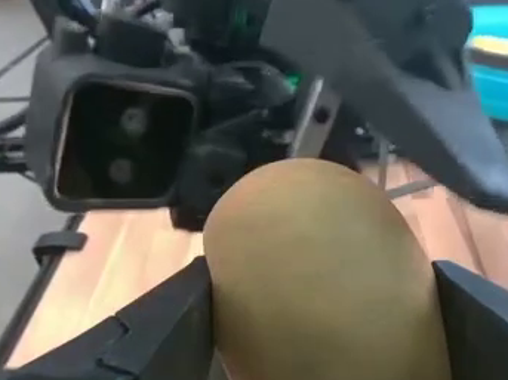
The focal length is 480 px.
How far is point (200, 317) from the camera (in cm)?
8.7
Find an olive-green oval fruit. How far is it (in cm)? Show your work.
Pixel: (329, 324)
Edge pixels: (215, 326), (437, 299)
Apparent size = √((437 − 215)² + (326 − 299)²) = 224 px
Real size ≈ 4.3 cm
Distance from the camera = focal length × real size / apparent size = 480 × 4.3 / 224 = 9.2 cm
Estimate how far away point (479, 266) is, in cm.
52.1
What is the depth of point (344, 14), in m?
0.117
